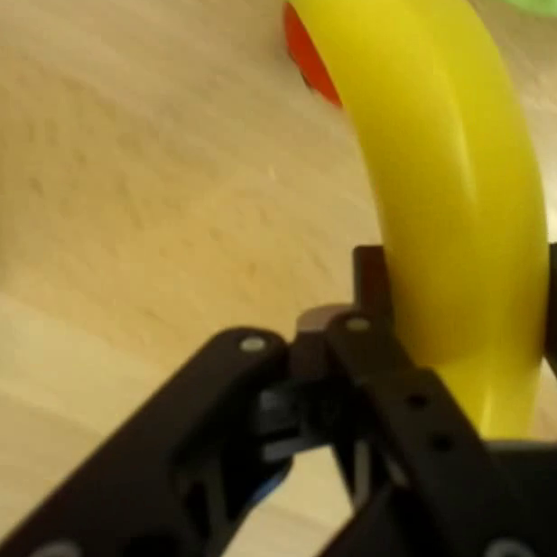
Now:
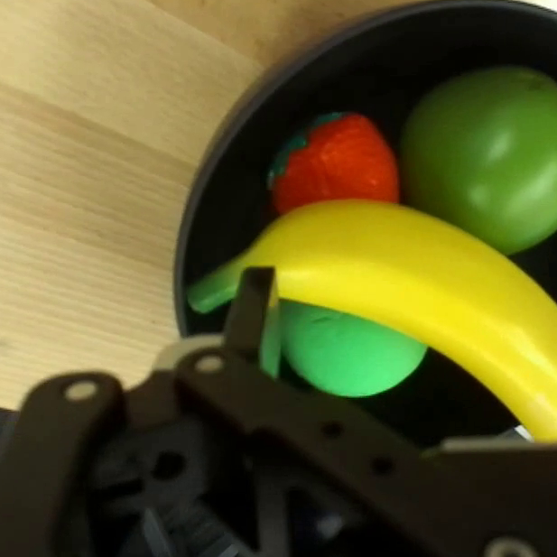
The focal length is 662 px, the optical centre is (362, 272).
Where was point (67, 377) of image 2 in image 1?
on the gripper
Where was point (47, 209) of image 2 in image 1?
out of view
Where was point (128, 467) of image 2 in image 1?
on the gripper
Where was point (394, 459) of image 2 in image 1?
on the gripper
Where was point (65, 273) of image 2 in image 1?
out of view
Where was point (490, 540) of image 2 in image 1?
on the gripper
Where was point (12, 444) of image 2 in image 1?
on the gripper
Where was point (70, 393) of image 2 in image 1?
on the gripper
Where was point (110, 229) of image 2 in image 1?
out of view
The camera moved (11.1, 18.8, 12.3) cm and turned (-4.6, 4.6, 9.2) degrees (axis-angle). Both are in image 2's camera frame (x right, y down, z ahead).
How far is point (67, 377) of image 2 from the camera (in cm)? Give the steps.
Match in image 1: it moves with the camera, so can't triangulate
Estimated depth ≈ 10.4 cm
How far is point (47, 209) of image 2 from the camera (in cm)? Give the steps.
Match in image 1: out of view, so can't triangulate
Estimated depth ≈ 23.1 cm
